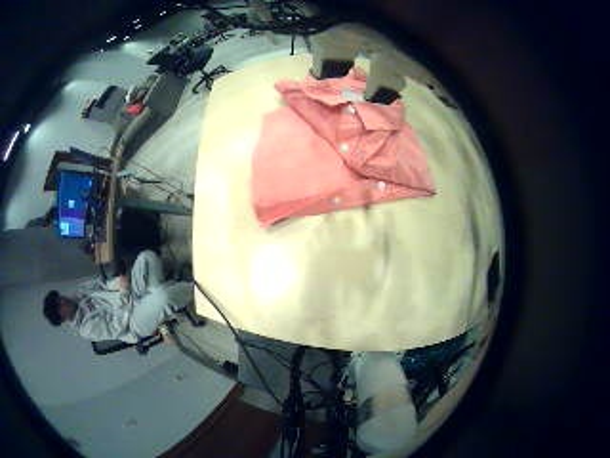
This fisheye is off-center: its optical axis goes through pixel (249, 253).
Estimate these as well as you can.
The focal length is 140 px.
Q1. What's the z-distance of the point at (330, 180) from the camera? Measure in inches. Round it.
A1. 7in

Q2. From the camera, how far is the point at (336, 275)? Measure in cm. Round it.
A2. 19cm

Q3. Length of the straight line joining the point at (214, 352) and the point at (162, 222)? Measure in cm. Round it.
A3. 170cm

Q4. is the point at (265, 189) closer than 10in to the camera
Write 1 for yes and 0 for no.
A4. 1

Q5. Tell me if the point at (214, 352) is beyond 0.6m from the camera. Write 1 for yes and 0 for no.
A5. 1

